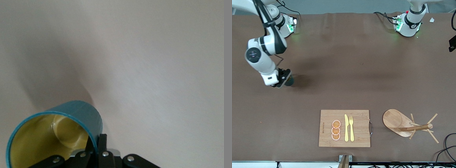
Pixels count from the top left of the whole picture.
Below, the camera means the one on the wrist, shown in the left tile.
What's the camera depth reading for the cup near (x=52, y=141)?
Answer: 18.8 cm.
What's the camera depth reading for pixel (x=172, y=44)?
Answer: 25.3 cm.
What's the camera depth reading for pixel (x=131, y=107)?
Answer: 26.5 cm.
What's the camera depth reading for pixel (x=70, y=42)?
Answer: 24.6 cm.
What's the camera depth reading for pixel (x=134, y=103)?
Answer: 26.4 cm.
What's the camera depth reading for pixel (x=58, y=107)?
Answer: 16.0 cm.
